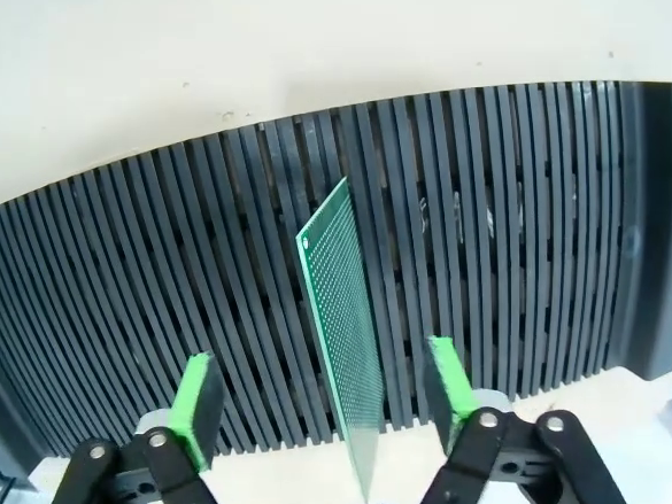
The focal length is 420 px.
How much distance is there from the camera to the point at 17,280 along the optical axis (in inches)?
7.27

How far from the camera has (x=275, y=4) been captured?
16.4 centimetres

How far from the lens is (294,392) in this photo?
0.705ft

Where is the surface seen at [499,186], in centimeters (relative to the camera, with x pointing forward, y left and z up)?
(17.7, -7.4, 3.0)

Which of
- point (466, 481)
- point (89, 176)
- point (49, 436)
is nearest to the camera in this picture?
point (466, 481)

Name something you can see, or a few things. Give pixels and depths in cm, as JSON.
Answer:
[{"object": "black ribbed rack", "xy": [515, 256], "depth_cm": 18.8}]

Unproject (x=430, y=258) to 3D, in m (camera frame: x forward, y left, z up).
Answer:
(0.192, -0.044, -0.003)

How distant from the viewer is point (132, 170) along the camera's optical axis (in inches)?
6.60

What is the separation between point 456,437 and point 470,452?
0.015m

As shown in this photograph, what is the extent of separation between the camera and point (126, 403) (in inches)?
8.41

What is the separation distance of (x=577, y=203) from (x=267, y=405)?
196 millimetres

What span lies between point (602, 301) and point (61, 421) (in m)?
0.348

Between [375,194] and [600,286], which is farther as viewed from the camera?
[600,286]

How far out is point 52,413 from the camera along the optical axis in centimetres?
22.1

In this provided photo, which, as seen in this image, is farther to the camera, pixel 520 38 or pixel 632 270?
pixel 632 270

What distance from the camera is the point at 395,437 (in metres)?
0.246

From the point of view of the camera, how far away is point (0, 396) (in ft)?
0.656
